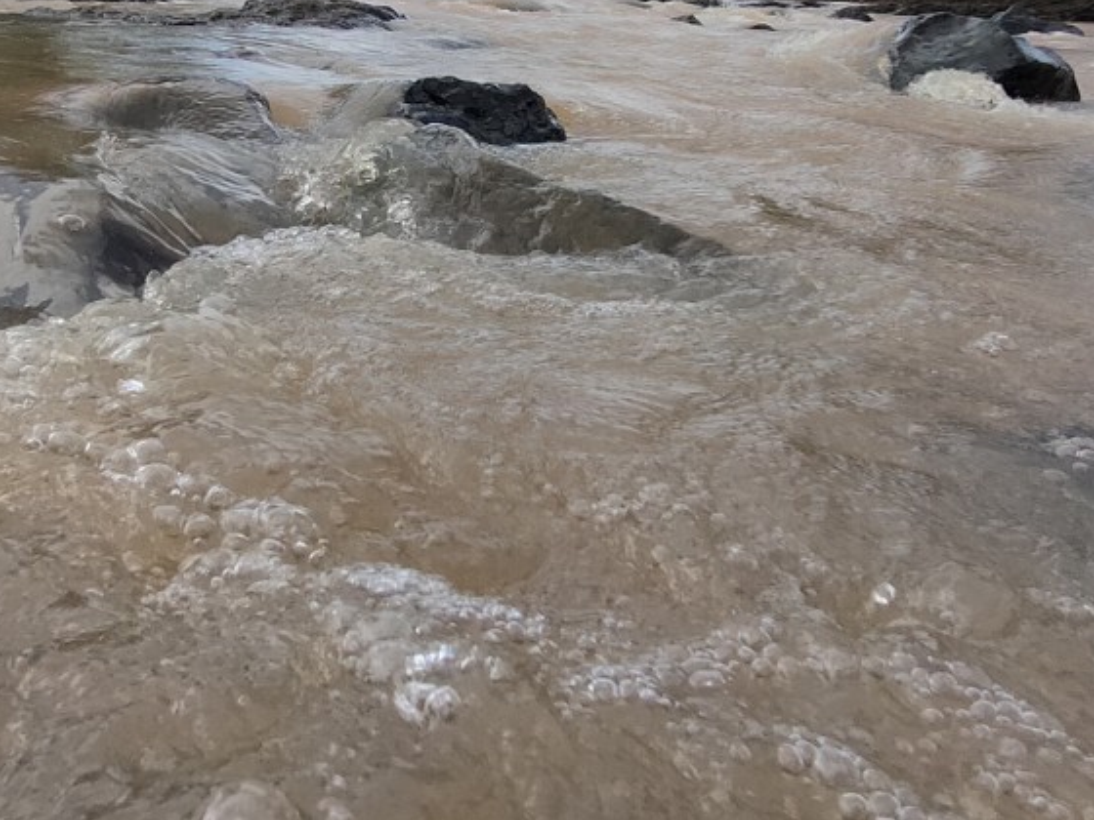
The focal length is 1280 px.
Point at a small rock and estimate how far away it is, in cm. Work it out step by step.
Pixel: (977, 57)
Edge pixels: (891, 40), (1077, 79)
Span in pixels = √((1077 - 891)² + (79 - 40)²) = 190 px
Real span ≈ 56.8 cm
Distance = focal length · real span / span in pixels = 1280 · 56.8 / 190 = 382.7 cm
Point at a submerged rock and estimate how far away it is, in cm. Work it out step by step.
Pixel: (471, 200)
Edge pixels: (307, 174), (721, 248)
Span in pixels = √((721 - 307)² + (248 - 174)²) = 421 px
Real span ≈ 65.3 cm
Distance = focal length · real span / span in pixels = 1280 · 65.3 / 421 = 198.5 cm
